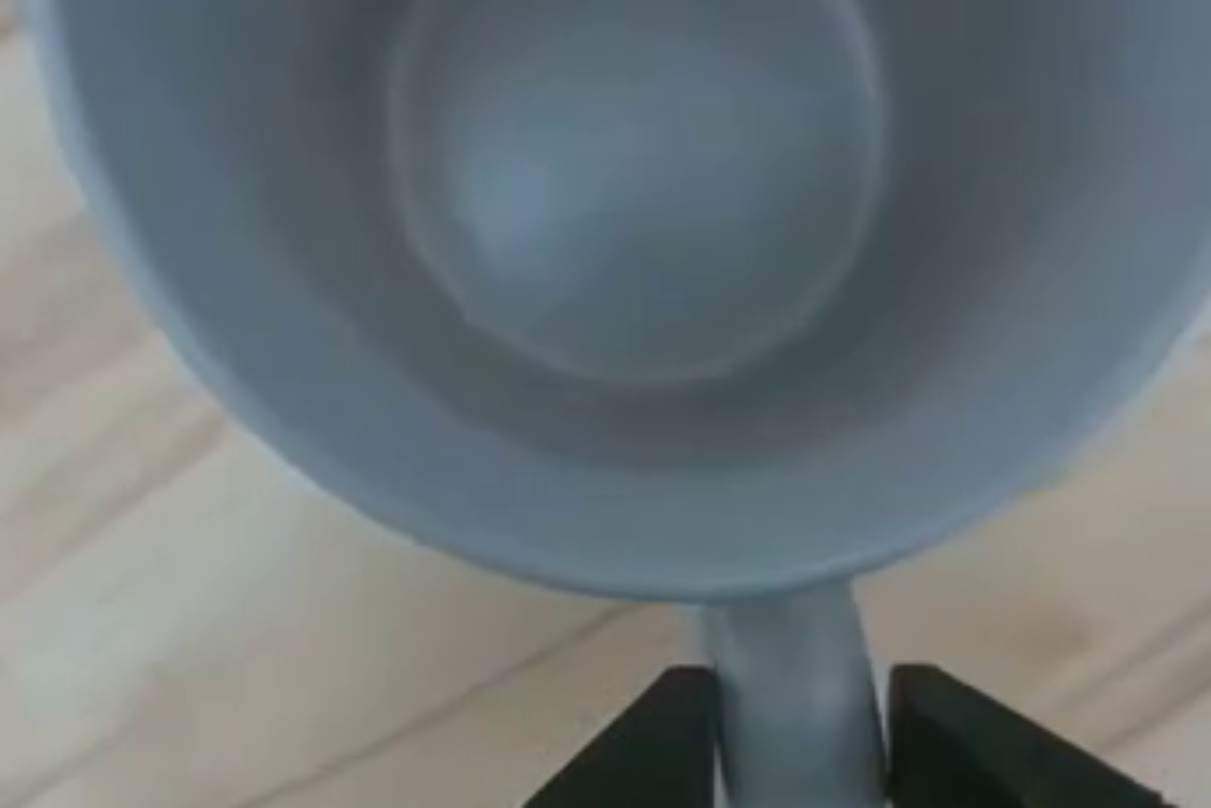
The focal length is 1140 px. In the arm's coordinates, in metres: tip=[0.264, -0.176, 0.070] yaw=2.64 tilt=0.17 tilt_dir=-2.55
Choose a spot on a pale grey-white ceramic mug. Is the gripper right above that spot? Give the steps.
Pale grey-white ceramic mug: pixel (656, 208)
Going straight down, the gripper lands at: (798, 701)
Gap right in the picture ~ -0.011 m
Gap up in the picture ~ 0.049 m
Picture right, in the arm's axes = (cos(yaw), sin(yaw)) = (cos(2.64), sin(2.64)) = (-0.877, 0.481)
Picture up, in the arm's axes = (-sin(yaw), cos(yaw)) = (-0.481, -0.877)
Move = gap right * picture right + gap up * picture up = -0.011 * (-0.877, 0.481) + 0.049 * (-0.481, -0.877) = (-0.014, -0.048) m
Target = tip + move = (0.264, -0.176) + (-0.014, -0.048) = (0.250, -0.224) m
Length of the move = sqrt((-0.014)**2 + (-0.048)**2) = 0.050 m
Lined up (within 0.02 m)? 0.050 >= 0.02, so no
